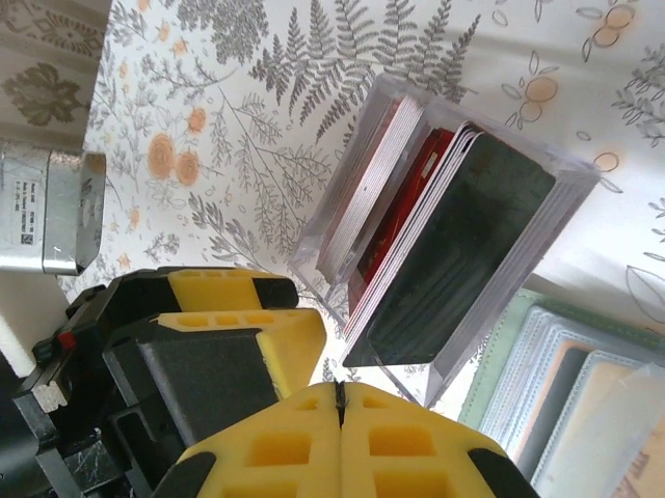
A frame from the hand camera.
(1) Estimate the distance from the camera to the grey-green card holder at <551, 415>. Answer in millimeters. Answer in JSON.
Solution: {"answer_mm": 155}
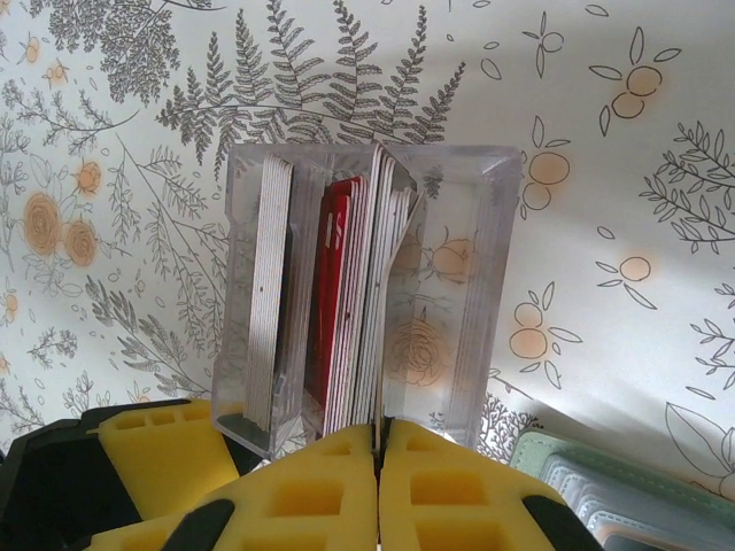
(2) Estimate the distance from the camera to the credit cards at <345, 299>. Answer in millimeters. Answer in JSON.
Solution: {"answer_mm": 112}
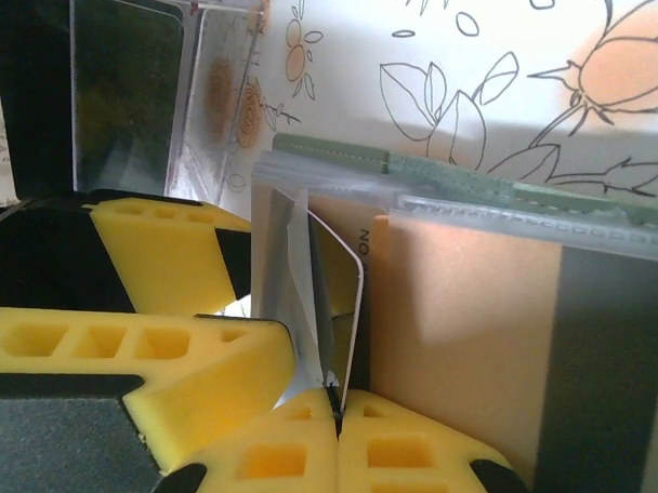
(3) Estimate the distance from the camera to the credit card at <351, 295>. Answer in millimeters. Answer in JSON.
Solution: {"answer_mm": 89}
